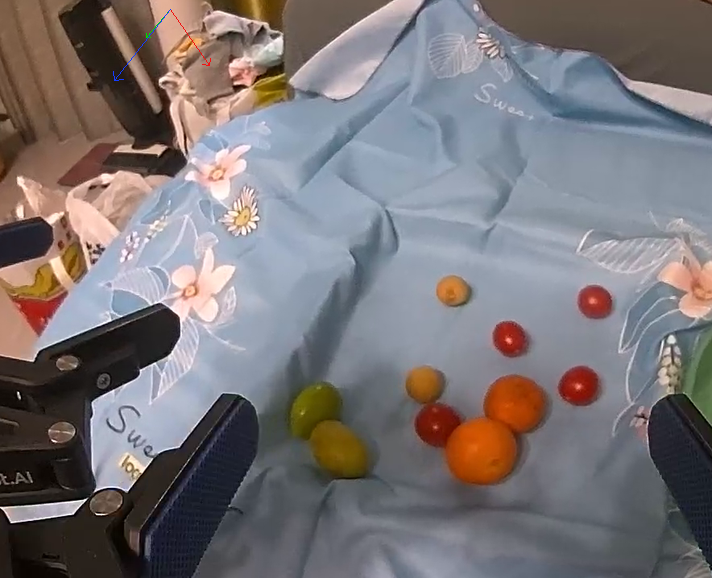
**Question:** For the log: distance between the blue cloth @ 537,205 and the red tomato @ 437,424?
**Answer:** 260 millimetres

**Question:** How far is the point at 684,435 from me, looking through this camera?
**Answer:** 82 millimetres.

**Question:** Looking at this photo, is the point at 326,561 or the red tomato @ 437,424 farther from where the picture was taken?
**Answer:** The red tomato @ 437,424.

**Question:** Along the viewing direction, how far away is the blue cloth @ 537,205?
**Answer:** Roughly 467 millimetres.

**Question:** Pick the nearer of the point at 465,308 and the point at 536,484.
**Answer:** It looks like the point at 536,484 is nearer.

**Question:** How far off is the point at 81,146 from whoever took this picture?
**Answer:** The depth is 1794 millimetres.

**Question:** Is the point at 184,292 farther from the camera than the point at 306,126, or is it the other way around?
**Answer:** the point at 306,126

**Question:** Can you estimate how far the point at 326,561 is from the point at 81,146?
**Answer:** approx 2037 millimetres

